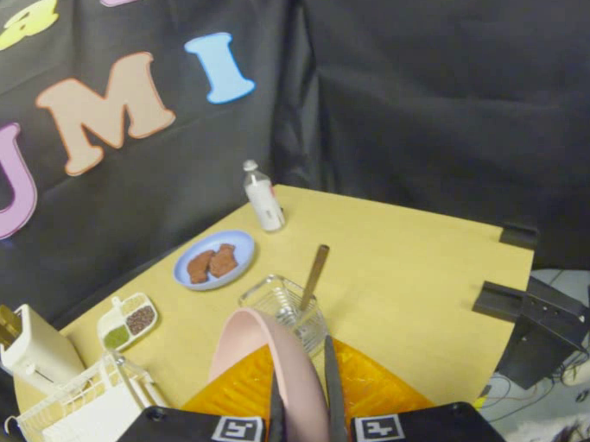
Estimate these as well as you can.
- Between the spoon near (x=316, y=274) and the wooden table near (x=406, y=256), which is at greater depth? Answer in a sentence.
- Out of the spoon near (x=316, y=274) and the wooden table near (x=406, y=256), the one further from the camera is the wooden table.
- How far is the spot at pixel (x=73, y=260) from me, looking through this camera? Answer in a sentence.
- Looking through the camera, the spot at pixel (x=73, y=260) is about 675 mm away.
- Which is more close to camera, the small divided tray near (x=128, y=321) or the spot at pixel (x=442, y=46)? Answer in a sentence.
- For the small divided tray near (x=128, y=321) versus the spot at pixel (x=442, y=46), closer to the camera is the small divided tray near (x=128, y=321).
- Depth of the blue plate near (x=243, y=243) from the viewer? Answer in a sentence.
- The picture puts the blue plate near (x=243, y=243) at a depth of 694 mm.
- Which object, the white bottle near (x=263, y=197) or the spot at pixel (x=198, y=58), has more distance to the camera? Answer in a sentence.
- Measured from the camera, the farther of the white bottle near (x=263, y=197) and the spot at pixel (x=198, y=58) is the spot at pixel (x=198, y=58).
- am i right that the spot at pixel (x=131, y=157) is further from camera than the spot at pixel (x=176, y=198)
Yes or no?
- no
